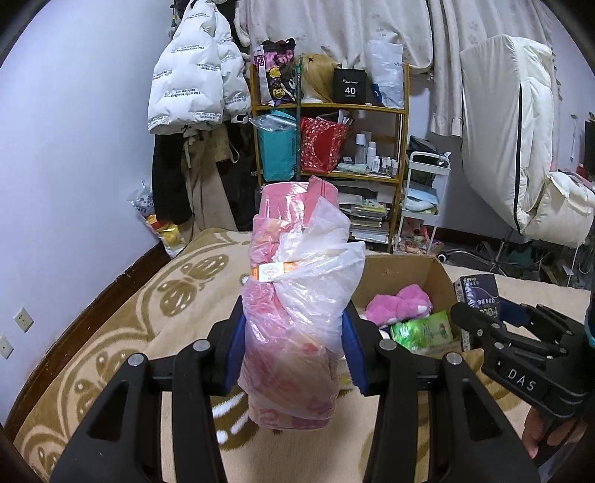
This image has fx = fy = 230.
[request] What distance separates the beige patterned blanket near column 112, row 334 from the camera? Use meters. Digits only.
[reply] 0.307
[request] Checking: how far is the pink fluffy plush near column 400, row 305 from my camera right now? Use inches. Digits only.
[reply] 10.8
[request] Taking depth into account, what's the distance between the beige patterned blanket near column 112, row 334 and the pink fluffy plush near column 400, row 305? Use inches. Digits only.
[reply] 19.6
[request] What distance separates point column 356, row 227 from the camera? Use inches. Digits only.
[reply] 44.7
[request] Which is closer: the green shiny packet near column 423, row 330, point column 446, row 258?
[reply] green shiny packet near column 423, row 330
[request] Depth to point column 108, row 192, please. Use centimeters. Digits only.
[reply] 79.8
